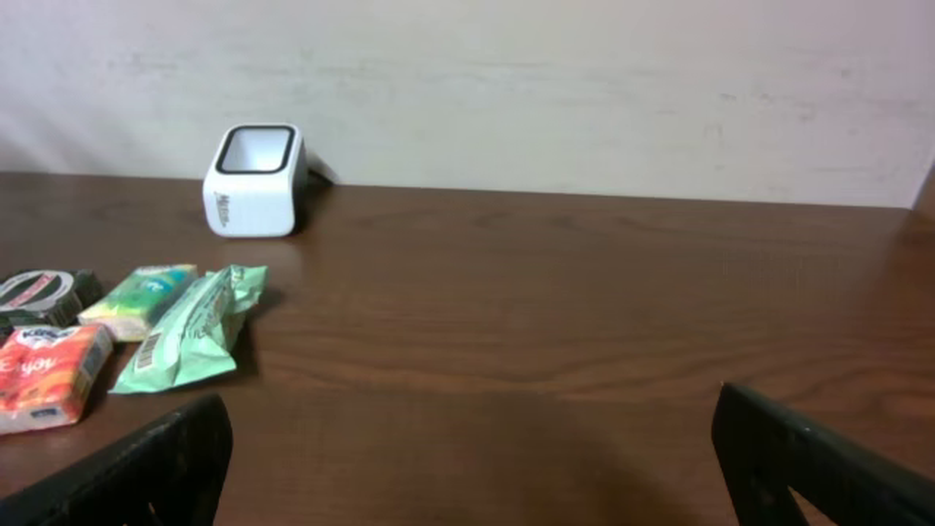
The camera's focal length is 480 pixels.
How long is the teal packet near x=183, y=352 in centimetres?
=> 10.5 centimeters
